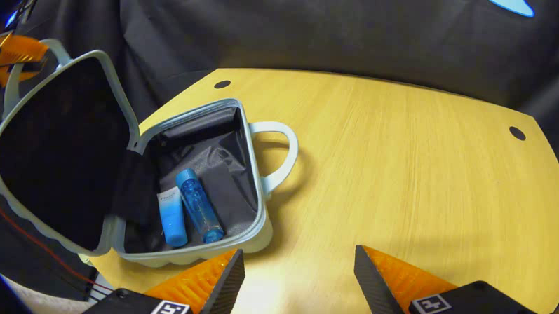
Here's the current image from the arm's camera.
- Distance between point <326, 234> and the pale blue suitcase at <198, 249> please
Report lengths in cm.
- Around 16.7 cm.
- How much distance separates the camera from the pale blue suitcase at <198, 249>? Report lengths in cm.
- Somewhere near 21.8 cm.
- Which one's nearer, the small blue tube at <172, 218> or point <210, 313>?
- point <210, 313>
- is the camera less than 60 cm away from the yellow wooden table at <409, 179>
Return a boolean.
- True
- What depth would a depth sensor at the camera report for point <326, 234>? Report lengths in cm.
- Point <326, 234> sits about 28.5 cm away.
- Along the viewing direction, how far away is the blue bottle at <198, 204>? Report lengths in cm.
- It's about 30.8 cm away.
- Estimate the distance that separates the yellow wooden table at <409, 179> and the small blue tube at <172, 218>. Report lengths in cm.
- Straight line: 37.8 cm.
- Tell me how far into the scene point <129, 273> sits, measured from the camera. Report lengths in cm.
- I'd estimate 27.0 cm.
